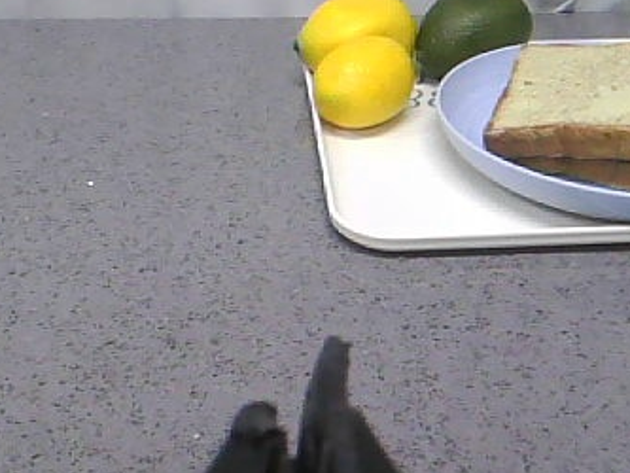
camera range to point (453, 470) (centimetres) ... 37
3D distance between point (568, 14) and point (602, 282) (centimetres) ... 41
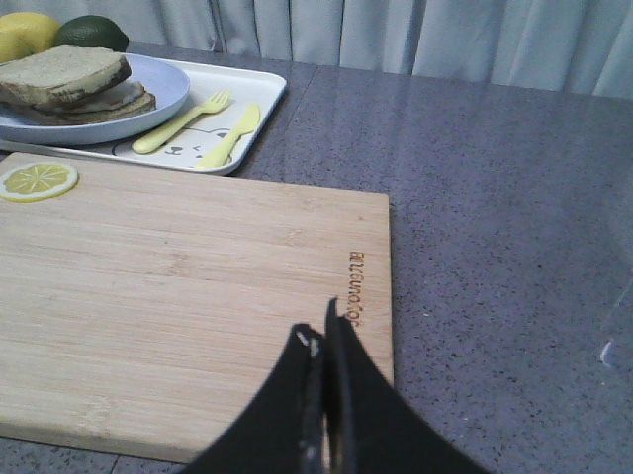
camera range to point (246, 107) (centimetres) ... 56
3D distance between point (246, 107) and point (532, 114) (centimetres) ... 36
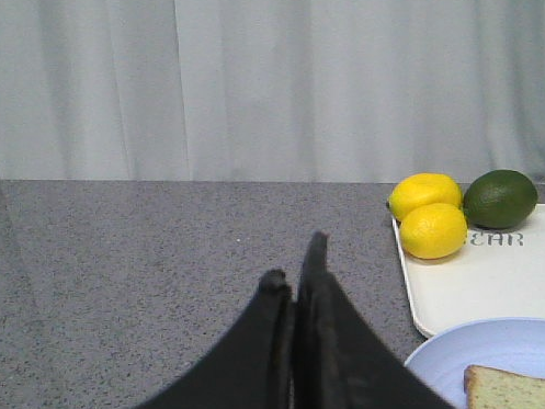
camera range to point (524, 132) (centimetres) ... 72
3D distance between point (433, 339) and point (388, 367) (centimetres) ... 35
